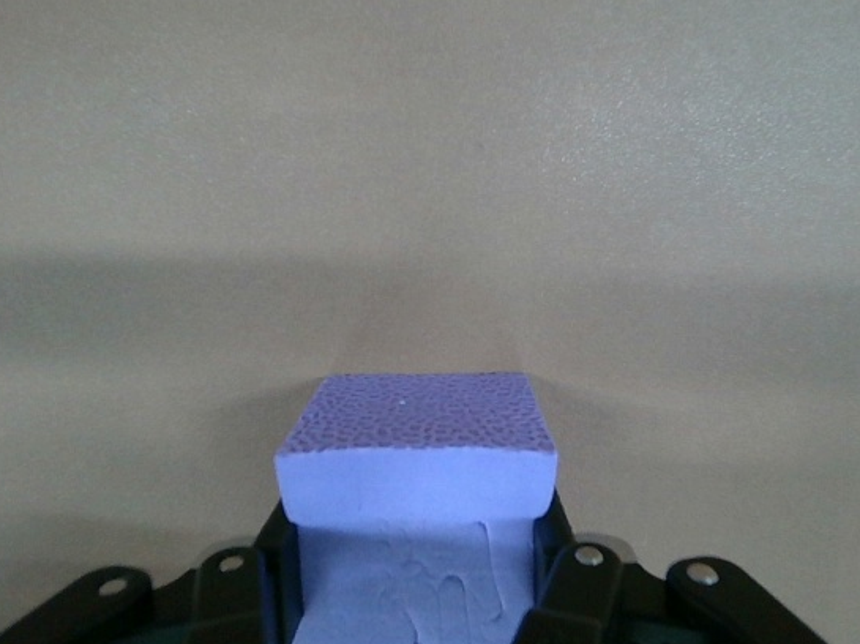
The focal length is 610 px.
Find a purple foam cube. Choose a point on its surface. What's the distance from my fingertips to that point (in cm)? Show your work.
Where the fingertips would meet: pixel (422, 501), depth ≈ 16.4 cm
Purple foam cube: pixel (439, 449), depth ≈ 12.1 cm
Ahead = object depth - fingertip depth = 12.1 - 16.4 = -4.3 cm
Right of the fingertips ≈ 0.6 cm
Down from the fingertips ≈ -2.6 cm
Total distance = √(ahead² + right² + down²) = √((-4.3)² + 0.6² + (-2.6)²) = 5.1 cm
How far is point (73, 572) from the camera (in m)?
0.186
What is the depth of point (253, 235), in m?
0.178
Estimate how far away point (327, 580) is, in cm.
12.4
